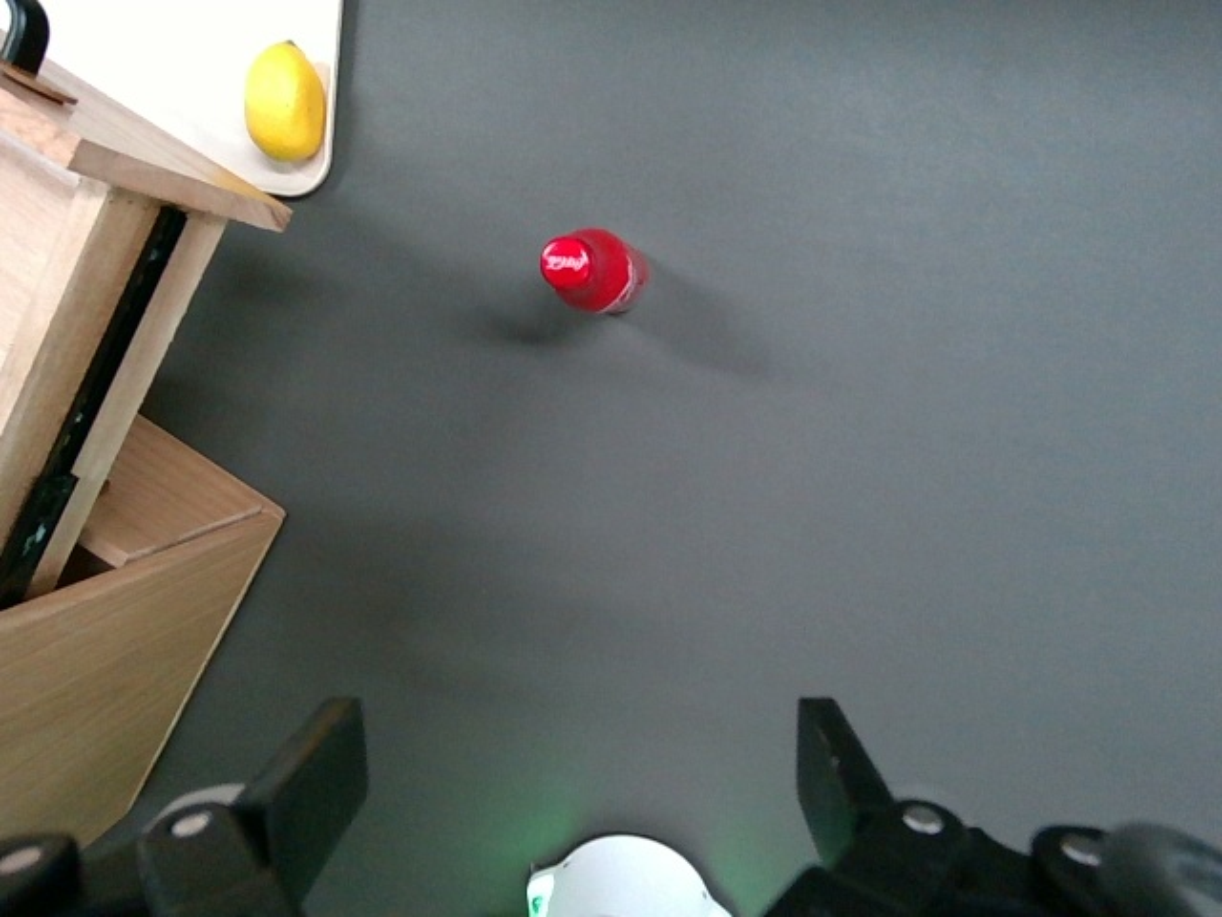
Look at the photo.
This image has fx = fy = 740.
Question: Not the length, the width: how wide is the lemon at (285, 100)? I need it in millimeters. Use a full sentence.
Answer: A gripper closing on the lemon at (285, 100) needs an opening of about 55 mm.

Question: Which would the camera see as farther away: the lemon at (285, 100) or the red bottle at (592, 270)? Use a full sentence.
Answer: Of the lemon at (285, 100) and the red bottle at (592, 270), the one sitting further away is the lemon.

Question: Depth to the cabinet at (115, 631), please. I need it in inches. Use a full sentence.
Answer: The camera sees the cabinet at (115, 631) at a depth of 19.1 in.

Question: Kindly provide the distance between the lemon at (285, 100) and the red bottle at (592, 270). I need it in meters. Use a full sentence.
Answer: The distance from the lemon at (285, 100) to the red bottle at (592, 270) is 0.310 m.

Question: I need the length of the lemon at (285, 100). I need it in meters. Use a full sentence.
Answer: The longest measurement of the lemon at (285, 100) is around 0.083 m.

